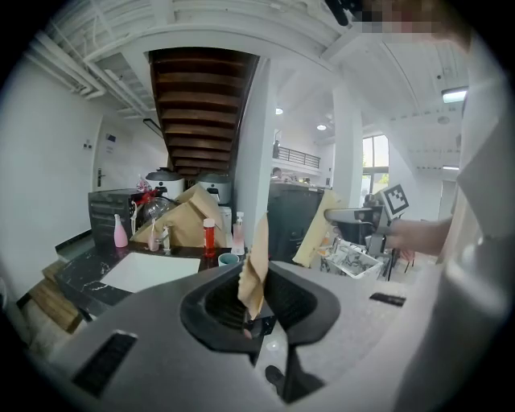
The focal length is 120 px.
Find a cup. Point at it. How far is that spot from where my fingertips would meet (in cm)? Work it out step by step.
Where the fingertips would meet: pixel (265, 259), depth ~ 11.0 cm
Cup: pixel (229, 258), depth ~ 48.8 cm
Forward = object depth - fingertip depth = 48.8 - 11.0 = 37.8 cm
Right of the fingertips ~ -12.4 cm
Down from the fingertips ~ 18.5 cm
Total distance = sqrt(forward**2 + right**2 + down**2) = sqrt(37.8**2 + (-12.4)**2 + 18.5**2) = 43.9 cm
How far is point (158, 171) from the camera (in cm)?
135.3
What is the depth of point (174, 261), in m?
0.558
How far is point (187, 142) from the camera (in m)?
1.970
